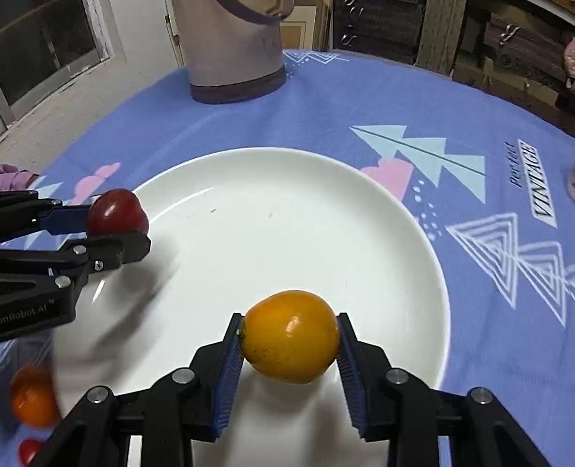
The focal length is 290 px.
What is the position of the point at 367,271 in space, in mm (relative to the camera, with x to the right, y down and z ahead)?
(53, 25, 184)

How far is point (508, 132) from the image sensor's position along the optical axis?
0.314 m

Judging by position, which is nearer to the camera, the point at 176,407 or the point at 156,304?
the point at 176,407

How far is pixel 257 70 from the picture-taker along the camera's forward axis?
364 millimetres

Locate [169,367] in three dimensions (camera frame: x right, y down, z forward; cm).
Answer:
(-7.3, 8.2, 15.6)

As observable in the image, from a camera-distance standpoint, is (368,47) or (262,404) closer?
(262,404)

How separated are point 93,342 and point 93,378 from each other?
2.8cm

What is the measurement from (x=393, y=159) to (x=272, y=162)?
129mm

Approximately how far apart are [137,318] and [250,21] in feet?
1.170

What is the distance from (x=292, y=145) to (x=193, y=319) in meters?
0.203

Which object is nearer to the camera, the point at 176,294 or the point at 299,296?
the point at 299,296

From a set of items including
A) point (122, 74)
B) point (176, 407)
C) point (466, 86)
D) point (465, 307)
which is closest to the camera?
point (176, 407)

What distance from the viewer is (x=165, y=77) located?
49.1cm

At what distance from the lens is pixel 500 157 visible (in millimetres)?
276

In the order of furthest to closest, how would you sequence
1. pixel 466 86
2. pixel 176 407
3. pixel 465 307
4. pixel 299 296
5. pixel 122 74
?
pixel 122 74
pixel 466 86
pixel 465 307
pixel 299 296
pixel 176 407

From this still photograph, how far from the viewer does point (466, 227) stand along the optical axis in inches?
8.46

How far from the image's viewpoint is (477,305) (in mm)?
171

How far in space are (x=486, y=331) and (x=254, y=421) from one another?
6.38 inches

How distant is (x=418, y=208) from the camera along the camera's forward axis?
23.2 cm

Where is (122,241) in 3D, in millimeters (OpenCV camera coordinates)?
(-90, 3, 140)

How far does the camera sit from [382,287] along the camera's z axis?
175 millimetres

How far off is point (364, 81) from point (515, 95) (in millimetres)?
937

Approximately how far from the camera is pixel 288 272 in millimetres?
193
